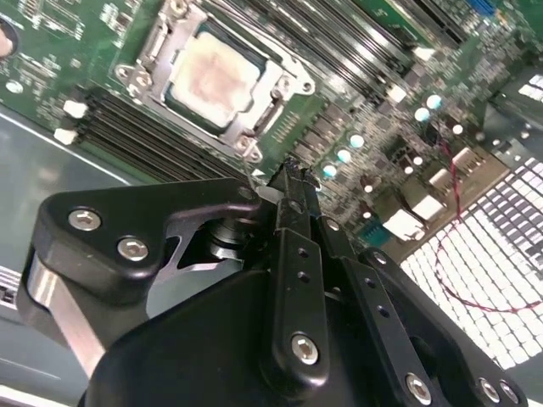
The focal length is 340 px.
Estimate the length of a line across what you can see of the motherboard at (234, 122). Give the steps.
True span ~ 28.5 cm
Edge pixels: (36, 122), (482, 122)
Span in the image = 482 - 36 = 446 px
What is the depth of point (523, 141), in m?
0.190
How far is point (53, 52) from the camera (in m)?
0.192
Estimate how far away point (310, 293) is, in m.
0.077
